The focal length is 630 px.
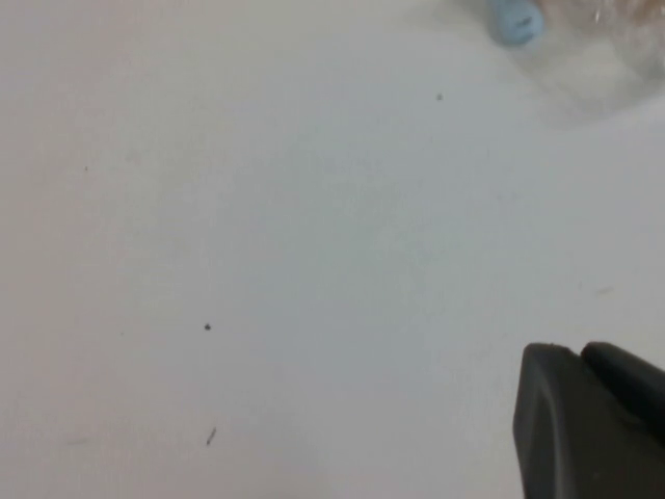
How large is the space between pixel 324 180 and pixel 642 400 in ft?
0.84

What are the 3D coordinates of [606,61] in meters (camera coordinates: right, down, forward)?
(0.142, -0.102, 0.334)

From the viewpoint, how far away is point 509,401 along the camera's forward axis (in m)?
0.23

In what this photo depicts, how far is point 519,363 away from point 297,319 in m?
0.10

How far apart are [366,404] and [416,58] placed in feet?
0.76

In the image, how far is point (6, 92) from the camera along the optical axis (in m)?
0.52

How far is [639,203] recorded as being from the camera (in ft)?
0.88

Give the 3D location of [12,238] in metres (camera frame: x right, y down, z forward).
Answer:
(-0.193, -0.010, 0.383)

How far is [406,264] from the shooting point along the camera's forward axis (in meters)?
0.28

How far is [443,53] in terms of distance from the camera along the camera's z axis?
0.38 m

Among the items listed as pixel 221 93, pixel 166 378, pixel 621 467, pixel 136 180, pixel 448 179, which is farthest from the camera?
pixel 221 93

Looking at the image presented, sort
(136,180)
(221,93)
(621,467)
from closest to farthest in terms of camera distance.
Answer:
(621,467), (136,180), (221,93)

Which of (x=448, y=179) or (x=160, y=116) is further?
(x=160, y=116)

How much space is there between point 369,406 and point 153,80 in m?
0.32

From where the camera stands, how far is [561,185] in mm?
288

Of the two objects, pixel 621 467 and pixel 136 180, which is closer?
pixel 621 467

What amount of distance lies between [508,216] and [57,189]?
28.1 centimetres

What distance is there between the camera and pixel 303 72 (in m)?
0.41

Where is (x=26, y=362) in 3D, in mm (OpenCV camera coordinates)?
(-151, 52, 311)

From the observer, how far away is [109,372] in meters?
0.29

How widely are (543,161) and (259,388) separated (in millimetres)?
168

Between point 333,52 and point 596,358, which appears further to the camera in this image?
point 333,52

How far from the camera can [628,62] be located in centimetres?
32.4
